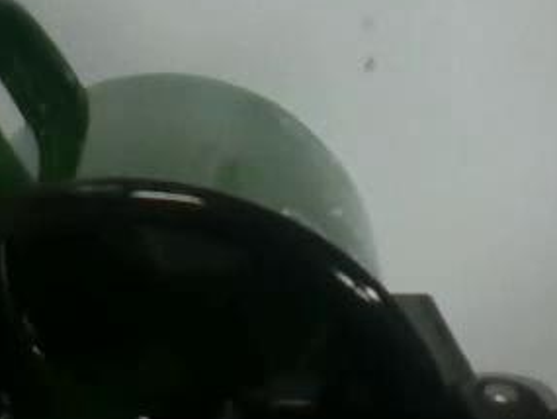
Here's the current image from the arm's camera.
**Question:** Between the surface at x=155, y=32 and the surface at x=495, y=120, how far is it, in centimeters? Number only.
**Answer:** 9.4

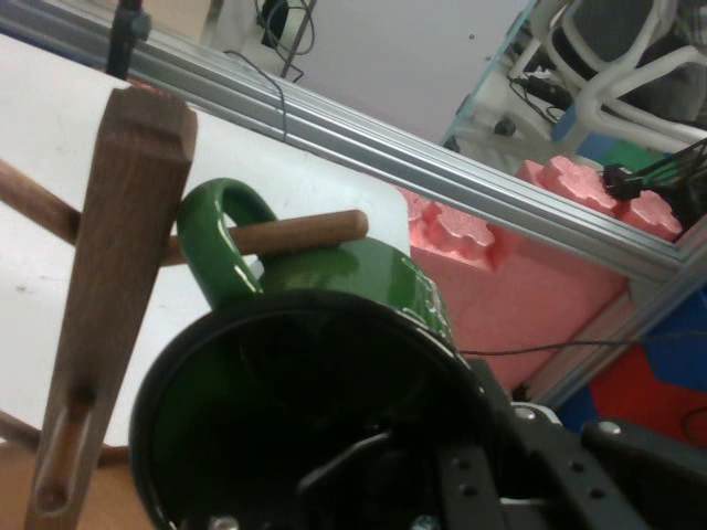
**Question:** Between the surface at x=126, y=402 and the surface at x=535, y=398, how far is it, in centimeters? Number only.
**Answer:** 111.3

